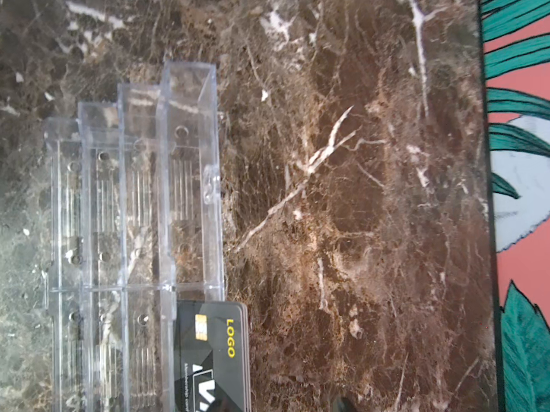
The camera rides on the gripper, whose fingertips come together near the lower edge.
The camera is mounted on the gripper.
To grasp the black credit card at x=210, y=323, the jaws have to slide left.
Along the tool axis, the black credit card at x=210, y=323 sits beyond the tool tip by 0.042 meters.
